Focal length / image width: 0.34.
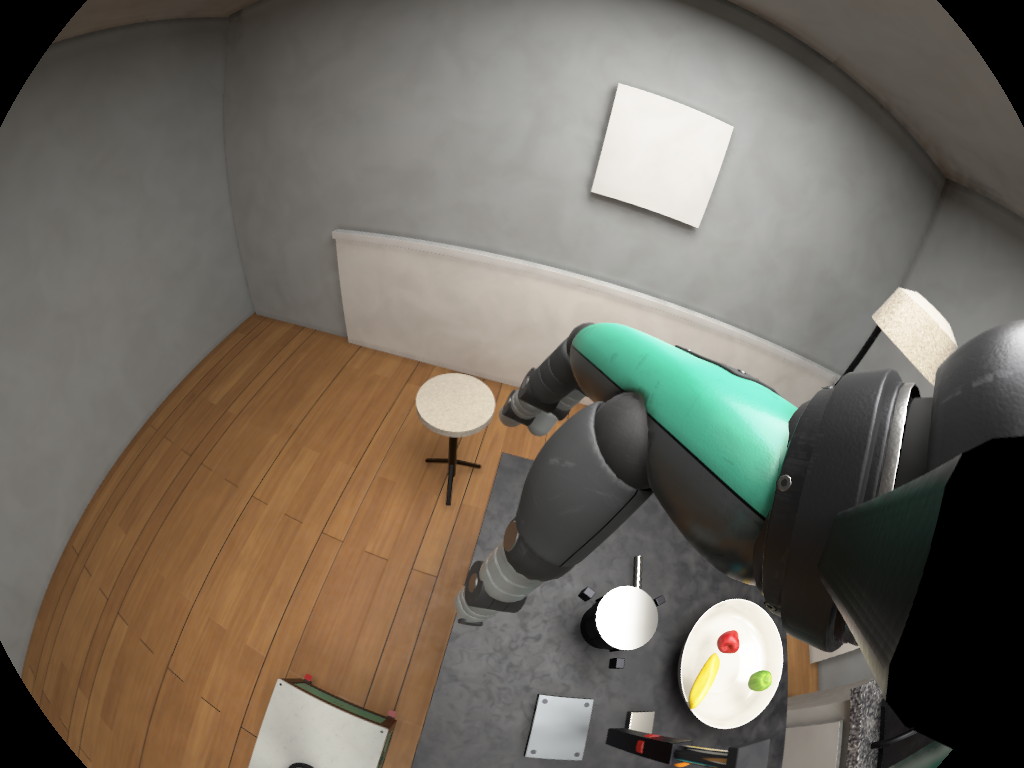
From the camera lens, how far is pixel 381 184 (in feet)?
5.683

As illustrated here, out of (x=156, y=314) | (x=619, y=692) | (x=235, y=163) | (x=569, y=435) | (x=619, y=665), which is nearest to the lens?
(x=569, y=435)

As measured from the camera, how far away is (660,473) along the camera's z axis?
8.0cm

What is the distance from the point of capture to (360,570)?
1.414 meters

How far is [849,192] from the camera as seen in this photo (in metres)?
1.070

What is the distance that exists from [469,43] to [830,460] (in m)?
2.048

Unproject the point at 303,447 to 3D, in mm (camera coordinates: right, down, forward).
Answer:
(-1284, 391, 1836)

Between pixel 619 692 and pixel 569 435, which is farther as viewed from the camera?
pixel 619 692

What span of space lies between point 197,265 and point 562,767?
3.427 meters

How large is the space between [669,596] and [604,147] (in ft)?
5.916

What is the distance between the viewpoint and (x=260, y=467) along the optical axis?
5.450 feet

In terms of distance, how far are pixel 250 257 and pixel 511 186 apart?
2322 mm

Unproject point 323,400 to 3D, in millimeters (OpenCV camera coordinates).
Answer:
(-1291, 113, 2124)

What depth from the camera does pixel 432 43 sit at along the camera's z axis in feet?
3.699

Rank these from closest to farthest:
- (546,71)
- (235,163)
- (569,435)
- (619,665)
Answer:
(569,435) → (619,665) → (546,71) → (235,163)

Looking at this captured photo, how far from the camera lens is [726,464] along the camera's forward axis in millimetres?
63

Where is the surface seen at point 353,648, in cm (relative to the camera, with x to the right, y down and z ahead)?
(-71.9, 119.9, 112.6)

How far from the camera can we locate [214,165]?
1571 millimetres

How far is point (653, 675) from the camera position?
539 mm

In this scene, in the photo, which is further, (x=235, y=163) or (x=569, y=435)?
(x=235, y=163)

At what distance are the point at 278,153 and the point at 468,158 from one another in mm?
1422

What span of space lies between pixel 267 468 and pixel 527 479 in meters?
2.195

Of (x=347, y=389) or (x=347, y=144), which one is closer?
(x=347, y=144)
